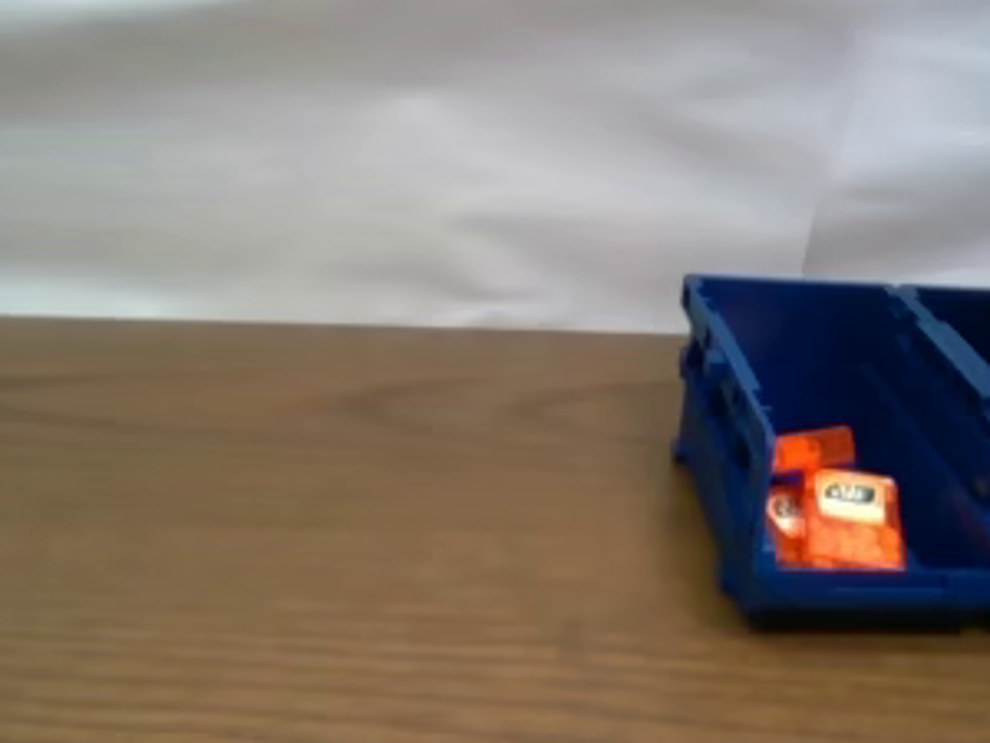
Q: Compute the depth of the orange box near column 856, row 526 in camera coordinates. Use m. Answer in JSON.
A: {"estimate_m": 0.406}
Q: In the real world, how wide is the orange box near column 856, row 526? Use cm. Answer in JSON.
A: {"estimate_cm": 3.5}
